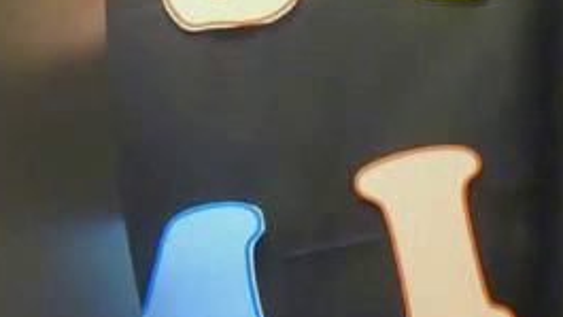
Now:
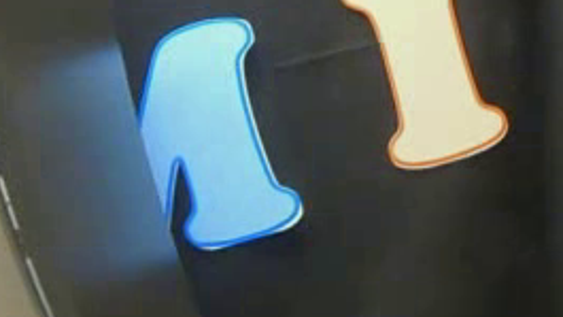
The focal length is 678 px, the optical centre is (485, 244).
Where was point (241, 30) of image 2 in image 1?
[251, 217]
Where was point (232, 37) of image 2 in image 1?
[242, 223]
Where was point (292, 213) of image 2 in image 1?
out of view
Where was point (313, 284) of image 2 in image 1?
out of view
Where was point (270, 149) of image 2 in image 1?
out of view
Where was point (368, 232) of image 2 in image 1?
out of view
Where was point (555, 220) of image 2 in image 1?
out of view
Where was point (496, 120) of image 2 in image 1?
out of view
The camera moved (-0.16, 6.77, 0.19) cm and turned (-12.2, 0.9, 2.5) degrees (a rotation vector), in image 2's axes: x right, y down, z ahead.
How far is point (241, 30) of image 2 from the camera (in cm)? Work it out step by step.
In image 1: (251, 217)
Lens distortion: too large to triangulate
Depth by eye: about 52.5 cm
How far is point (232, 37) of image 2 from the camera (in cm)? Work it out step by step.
In image 1: (242, 223)
Lens distortion: too large to triangulate
Depth by eye: about 52.3 cm
